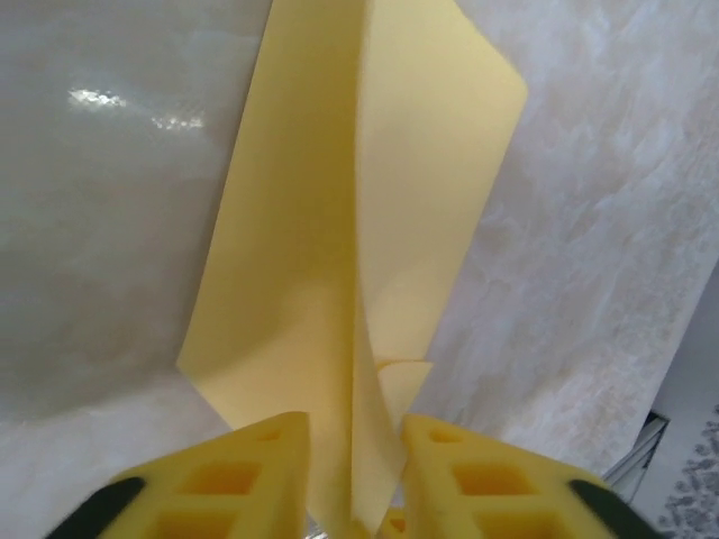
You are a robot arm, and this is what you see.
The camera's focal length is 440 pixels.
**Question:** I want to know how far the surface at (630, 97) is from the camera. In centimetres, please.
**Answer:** 19.2 centimetres

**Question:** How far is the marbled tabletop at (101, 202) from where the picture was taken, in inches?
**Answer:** 3.2 inches

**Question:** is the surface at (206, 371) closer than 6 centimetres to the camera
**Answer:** no

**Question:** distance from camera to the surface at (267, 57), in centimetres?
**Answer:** 8.9 centimetres

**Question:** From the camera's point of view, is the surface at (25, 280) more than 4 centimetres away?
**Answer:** yes

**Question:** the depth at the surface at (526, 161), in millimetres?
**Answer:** 160 millimetres

